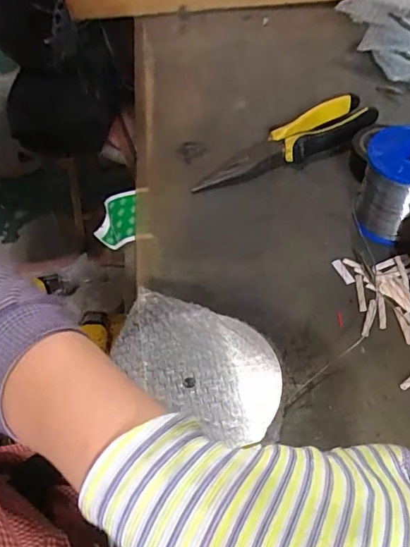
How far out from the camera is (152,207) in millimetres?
414

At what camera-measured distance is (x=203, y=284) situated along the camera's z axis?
35.7 cm

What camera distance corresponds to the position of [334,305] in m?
0.338

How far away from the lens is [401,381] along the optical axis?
287mm

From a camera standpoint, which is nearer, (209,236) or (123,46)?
(209,236)

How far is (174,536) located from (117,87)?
2.652 ft

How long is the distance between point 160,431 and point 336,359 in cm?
16.5

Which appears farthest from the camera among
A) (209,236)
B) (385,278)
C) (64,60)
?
(64,60)

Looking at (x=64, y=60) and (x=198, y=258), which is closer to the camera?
(x=198, y=258)

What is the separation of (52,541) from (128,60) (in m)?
0.689

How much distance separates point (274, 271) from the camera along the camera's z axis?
0.363m

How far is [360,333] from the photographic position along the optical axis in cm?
31.8

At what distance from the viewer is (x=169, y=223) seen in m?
0.402

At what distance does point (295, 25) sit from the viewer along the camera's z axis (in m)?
0.643

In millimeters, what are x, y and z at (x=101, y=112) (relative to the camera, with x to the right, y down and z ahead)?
(-183, -281, 929)

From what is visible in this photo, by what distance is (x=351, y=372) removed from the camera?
0.969 feet

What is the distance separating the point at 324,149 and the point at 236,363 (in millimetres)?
258

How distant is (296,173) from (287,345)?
0.185 meters

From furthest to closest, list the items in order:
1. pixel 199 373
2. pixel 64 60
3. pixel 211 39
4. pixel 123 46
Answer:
pixel 64 60, pixel 123 46, pixel 211 39, pixel 199 373

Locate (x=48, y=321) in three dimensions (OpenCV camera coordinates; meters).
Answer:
(-0.079, 0.027, 0.240)

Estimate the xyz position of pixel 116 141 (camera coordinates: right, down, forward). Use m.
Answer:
(-0.191, -0.281, 1.123)

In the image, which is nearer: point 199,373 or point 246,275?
point 199,373

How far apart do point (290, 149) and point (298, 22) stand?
294 millimetres
